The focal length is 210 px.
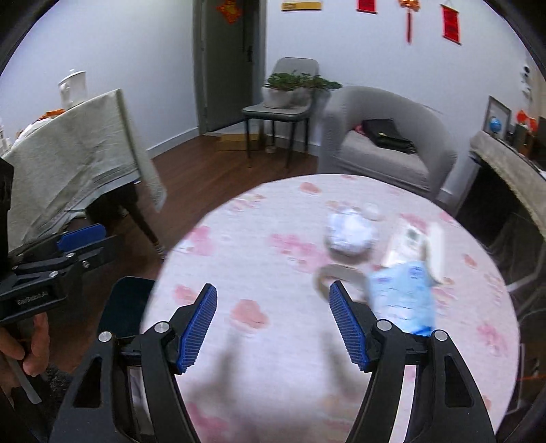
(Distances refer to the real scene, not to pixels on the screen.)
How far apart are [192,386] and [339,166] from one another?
1044mm

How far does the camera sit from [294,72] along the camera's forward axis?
115.6cm

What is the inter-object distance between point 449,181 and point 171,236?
192.6cm

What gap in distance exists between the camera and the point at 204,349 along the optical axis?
0.143 m

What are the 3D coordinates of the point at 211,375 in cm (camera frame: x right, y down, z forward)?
(-4.7, 11.1, 12.7)

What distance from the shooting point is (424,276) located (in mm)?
138

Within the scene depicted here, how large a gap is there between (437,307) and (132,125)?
0.751 metres

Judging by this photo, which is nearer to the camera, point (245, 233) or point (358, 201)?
point (245, 233)

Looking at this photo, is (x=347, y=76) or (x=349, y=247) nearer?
(x=349, y=247)

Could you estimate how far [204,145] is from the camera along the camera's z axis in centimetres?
188.6

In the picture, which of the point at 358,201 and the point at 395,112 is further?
the point at 395,112

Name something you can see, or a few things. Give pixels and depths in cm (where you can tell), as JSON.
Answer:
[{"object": "tabletop", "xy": [273, 256], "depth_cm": 21.7}, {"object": "crumpled white paper ball", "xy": [351, 233], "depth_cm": 19.7}, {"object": "white carton", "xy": [415, 245], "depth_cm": 22.9}, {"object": "tape roll", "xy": [335, 275]}, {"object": "light blue tissue pack", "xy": [404, 296], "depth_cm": 13.8}]

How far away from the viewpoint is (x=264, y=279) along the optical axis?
196mm

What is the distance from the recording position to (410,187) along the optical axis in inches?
33.90

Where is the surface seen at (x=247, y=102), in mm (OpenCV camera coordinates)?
(-344, -1748, 2480)

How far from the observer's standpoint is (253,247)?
0.225m

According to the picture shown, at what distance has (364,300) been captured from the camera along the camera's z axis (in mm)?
178

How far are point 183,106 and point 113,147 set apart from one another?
1.792 m
